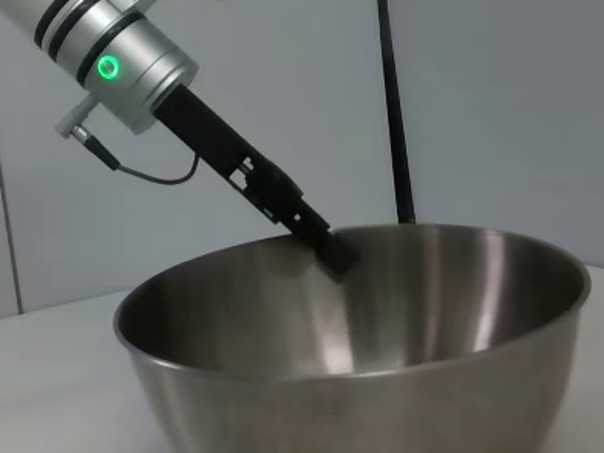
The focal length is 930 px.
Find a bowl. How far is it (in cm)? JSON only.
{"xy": [403, 384], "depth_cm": 35.4}
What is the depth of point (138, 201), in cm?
88.3
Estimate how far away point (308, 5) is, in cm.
93.9
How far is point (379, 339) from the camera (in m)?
0.545
